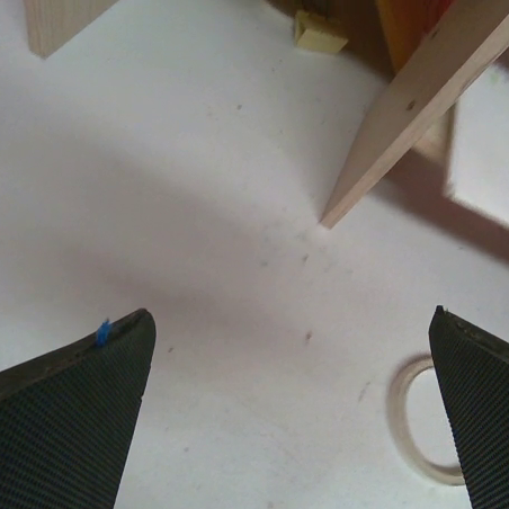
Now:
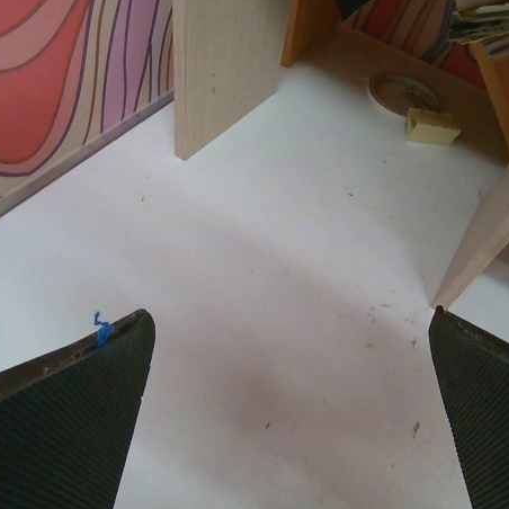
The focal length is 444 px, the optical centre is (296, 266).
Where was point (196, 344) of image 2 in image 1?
[86, 275]
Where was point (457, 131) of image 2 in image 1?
[345, 40]
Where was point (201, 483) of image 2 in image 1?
hidden
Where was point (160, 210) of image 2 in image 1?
[21, 122]
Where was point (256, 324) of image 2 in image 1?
[149, 250]
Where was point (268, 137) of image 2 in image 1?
[144, 35]
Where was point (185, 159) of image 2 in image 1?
[44, 57]
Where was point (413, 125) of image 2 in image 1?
[302, 31]
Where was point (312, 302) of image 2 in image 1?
[206, 224]
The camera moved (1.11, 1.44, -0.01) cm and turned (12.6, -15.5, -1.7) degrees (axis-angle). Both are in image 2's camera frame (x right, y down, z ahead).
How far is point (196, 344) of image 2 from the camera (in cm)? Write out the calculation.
Match in image 1: (86, 275)
Lens distortion: small
Without the rotation = (86, 275) rotated by (-12.6, 15.5, 1.7) degrees = (215, 366)
Disparity in y = 366 - 344 = 22 px
Pixels from centre = 366 - 266 = 100 px
Depth = (focal length × move down - pixels from centre × move ahead) / disparity = (444 × 1.44 - 100 × (-0.01)) / 22 = (639.36 - (-1)) / 22 = 640.36 / 22 = 29.1 cm
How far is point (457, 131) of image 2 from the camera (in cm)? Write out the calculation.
Match in image 1: (345, 40)
Lens distortion: small
Without the rotation = (345, 40) rotated by (-12.6, 15.5, 1.7) degrees = (470, 145)
Disparity in y = 145 - 131 = 14 px
Pixels from centre = 145 - 266 = -121 px
Depth = (focal length × move down - pixels from centre × move ahead) / disparity = (444 × 1.44 - (-121) × (-0.01)) / 14 = (639.36 - 1.21) / 14 = 638.15 / 14 = 45.6 cm
